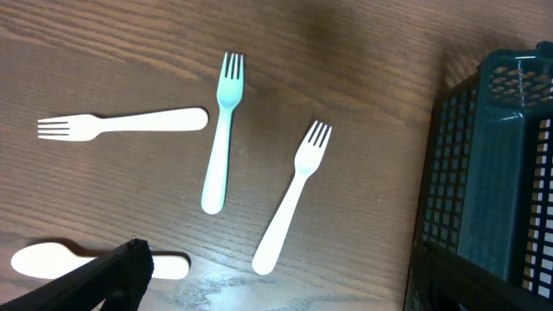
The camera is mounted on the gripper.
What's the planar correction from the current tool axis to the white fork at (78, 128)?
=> 20.0 cm left, 2.5 cm down
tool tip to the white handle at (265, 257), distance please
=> 19.8 cm
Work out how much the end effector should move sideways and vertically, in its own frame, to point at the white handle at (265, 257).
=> 1.3 cm left, 14.3 cm down
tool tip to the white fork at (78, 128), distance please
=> 27.7 cm
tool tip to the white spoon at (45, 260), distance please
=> 28.8 cm
